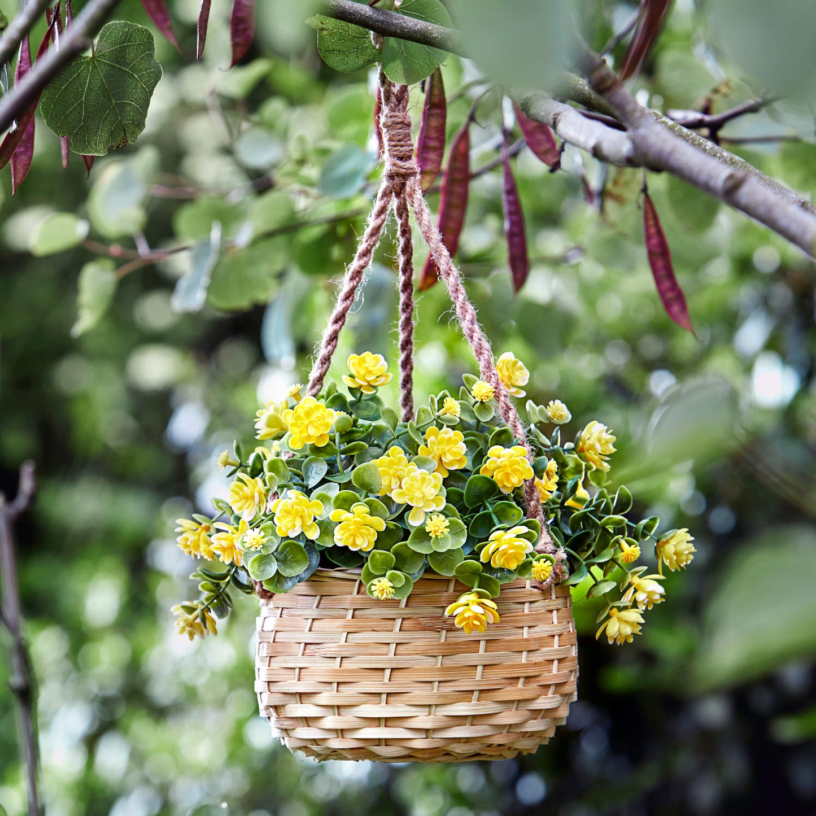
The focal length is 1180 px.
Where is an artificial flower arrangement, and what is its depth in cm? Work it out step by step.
Location: (422, 502)
Edge pixels: (181, 519), (687, 531)
Span in the image = √((687 - 181)² + (531 - 519)²) = 506 px
Actual span ≈ 27.3 cm
Depth = focal length · actual span / span in the image = 1180 · 27.3 / 506 = 63.7 cm
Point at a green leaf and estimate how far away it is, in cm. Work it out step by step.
Location: (104, 91)
Edge pixels: (69, 144), (148, 29)
Span in the image = √((148 - 69)² + (144 - 29)²) = 140 px
Actual span ≈ 7.1 cm
Depth = focal length · actual span / span in the image = 1180 · 7.1 / 140 = 59.8 cm
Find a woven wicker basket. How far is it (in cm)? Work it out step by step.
Location: (412, 672)
Edge pixels: (256, 667), (576, 675)
Span in the image = √((576 - 256)² + (675 - 667)²) = 320 px
Actual span ≈ 16.6 cm
Depth = focal length · actual span / span in the image = 1180 · 16.6 / 320 = 61.2 cm
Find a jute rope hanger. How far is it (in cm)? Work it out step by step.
Location: (465, 313)
Edge pixels: (379, 72), (542, 586)
Span in the image = √((542 - 379)² + (586 - 72)²) = 539 px
Actual span ≈ 29.9 cm
Depth = focal length · actual span / span in the image = 1180 · 29.9 / 539 = 65.5 cm
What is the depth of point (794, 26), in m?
0.364
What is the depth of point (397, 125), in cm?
67.3
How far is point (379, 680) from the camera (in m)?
0.605
